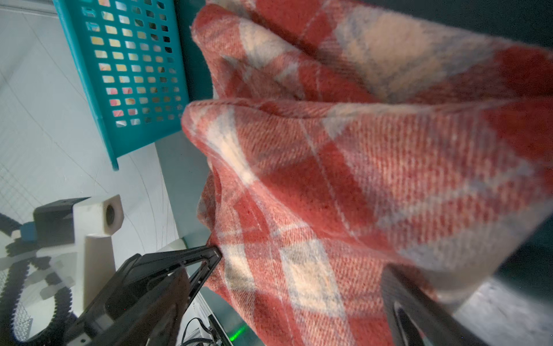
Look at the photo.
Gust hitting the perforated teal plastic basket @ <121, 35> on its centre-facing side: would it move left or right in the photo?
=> Left.
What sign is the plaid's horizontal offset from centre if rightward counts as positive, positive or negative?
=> Positive.
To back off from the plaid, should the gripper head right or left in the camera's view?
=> Left.
